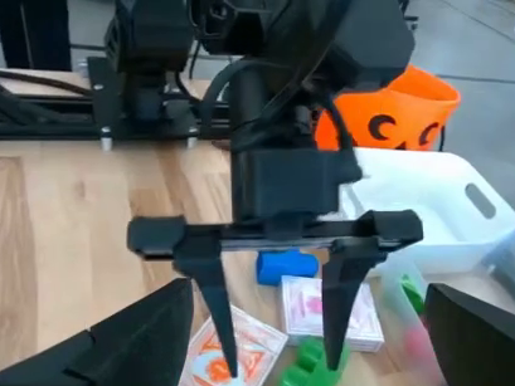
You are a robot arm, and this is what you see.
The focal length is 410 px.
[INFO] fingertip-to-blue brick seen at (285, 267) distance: 28.6cm
